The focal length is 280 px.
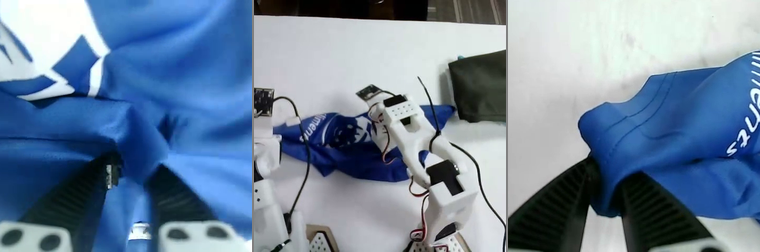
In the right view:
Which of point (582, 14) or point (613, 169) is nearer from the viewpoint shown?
point (613, 169)

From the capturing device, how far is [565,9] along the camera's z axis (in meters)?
0.259

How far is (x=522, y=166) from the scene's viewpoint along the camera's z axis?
235mm

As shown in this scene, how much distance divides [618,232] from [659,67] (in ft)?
0.436

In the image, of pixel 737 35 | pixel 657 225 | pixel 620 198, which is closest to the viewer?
pixel 657 225

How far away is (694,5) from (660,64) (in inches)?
2.25

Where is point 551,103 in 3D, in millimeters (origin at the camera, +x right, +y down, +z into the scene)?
(-71, -19, 242)

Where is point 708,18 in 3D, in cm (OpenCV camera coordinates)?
(6.1, -8.7, 23.5)

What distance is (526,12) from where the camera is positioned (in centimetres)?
26.5

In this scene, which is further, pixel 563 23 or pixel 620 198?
pixel 563 23

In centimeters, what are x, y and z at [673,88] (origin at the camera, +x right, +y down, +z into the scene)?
(2.6, -2.5, 19.1)

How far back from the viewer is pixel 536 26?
26.0 centimetres

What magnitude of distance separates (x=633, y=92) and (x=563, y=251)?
166 mm

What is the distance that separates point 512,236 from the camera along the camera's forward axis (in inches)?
3.26

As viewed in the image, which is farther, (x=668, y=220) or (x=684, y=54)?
(x=684, y=54)

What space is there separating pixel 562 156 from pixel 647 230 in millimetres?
156

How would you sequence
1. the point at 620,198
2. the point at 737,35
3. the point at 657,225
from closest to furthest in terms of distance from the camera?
the point at 657,225 → the point at 620,198 → the point at 737,35

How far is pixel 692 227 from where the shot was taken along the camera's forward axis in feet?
0.291

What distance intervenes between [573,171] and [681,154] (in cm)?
5.1

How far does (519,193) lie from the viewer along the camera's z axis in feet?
0.758

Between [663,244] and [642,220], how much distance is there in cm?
1.3

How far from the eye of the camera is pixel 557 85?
0.245 meters

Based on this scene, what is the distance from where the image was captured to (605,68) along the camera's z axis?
0.241 meters
